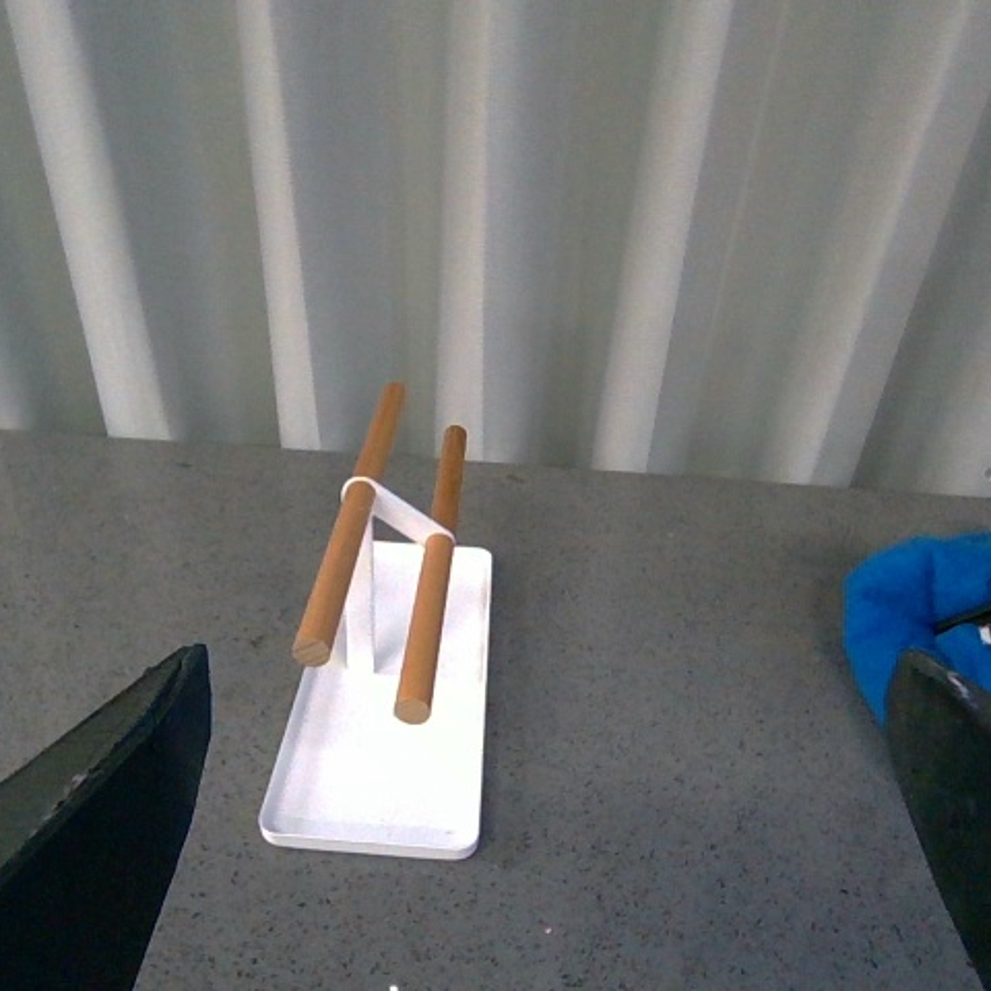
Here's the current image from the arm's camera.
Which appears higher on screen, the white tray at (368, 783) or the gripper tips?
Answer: the gripper tips
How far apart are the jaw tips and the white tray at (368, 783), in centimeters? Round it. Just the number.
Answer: 35
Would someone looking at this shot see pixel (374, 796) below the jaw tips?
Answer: yes
